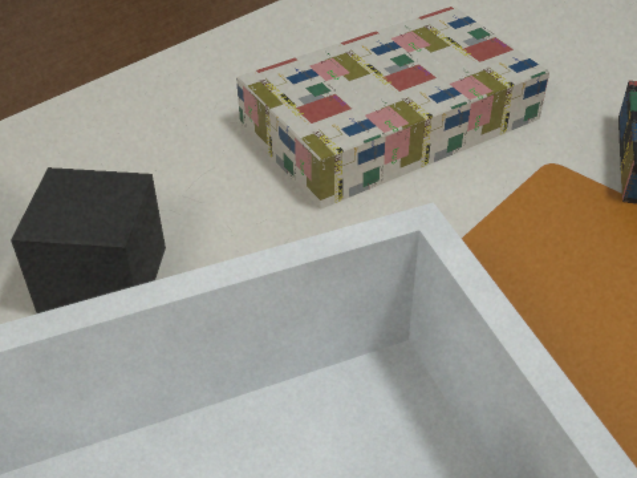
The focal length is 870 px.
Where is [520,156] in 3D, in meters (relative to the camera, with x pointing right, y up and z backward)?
(0.124, 0.051, -0.532)

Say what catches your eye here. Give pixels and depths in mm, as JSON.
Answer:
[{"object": "cube", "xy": [88, 235], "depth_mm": 404}]

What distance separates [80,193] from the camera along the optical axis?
16.79 inches

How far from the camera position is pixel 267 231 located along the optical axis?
0.48 m

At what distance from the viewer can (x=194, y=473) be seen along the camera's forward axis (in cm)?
36.6

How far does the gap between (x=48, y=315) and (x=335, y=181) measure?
20.0 centimetres

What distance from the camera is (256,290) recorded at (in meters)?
0.35

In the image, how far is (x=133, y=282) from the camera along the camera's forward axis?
1.366 feet

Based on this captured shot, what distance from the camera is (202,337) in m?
0.36

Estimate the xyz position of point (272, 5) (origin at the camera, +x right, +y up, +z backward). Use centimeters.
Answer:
(-3.5, 17.6, -66.9)

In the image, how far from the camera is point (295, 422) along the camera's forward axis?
384 millimetres

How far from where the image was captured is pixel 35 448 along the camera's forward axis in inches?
14.36

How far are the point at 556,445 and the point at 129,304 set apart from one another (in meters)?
0.17
